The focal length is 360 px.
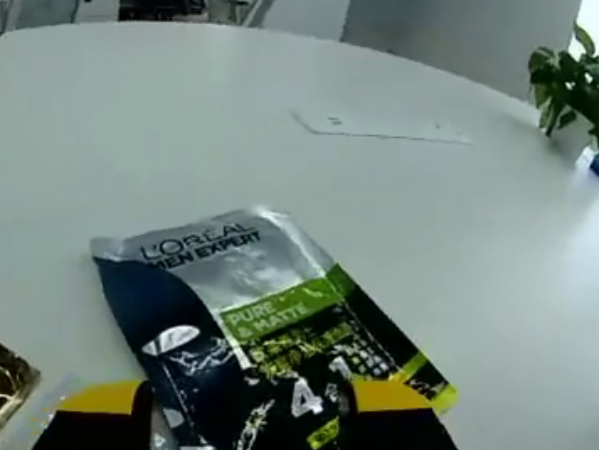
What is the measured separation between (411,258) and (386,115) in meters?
0.287

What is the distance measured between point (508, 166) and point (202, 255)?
19.28 inches

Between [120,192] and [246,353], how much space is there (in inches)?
5.12

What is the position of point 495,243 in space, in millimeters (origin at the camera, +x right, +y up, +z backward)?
(173, -16, -278)

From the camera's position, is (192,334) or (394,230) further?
(394,230)

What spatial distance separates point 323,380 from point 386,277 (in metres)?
0.084

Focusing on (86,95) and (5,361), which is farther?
(86,95)

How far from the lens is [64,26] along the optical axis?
56.2 centimetres

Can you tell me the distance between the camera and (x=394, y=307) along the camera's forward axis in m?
0.190

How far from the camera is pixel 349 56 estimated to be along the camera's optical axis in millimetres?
774

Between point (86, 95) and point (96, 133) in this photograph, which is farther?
point (86, 95)

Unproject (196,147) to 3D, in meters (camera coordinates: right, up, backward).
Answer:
(-0.079, 0.061, -0.264)

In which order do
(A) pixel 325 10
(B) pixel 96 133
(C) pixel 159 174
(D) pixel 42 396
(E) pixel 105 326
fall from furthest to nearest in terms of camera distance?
(A) pixel 325 10
(B) pixel 96 133
(C) pixel 159 174
(E) pixel 105 326
(D) pixel 42 396

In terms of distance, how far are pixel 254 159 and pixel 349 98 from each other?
0.255m

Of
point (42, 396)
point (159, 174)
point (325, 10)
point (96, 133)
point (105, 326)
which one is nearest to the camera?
point (42, 396)

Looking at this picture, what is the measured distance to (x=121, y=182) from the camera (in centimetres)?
20.8

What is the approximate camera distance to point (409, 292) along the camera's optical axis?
202 millimetres

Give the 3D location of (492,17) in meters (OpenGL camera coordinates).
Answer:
(1.551, 1.522, -2.092)

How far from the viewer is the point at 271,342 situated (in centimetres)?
14.8

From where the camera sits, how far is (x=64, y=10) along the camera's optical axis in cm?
111.4

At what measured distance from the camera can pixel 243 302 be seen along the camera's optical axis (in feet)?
0.527

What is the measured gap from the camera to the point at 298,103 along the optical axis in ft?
1.308

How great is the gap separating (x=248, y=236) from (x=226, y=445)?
115mm
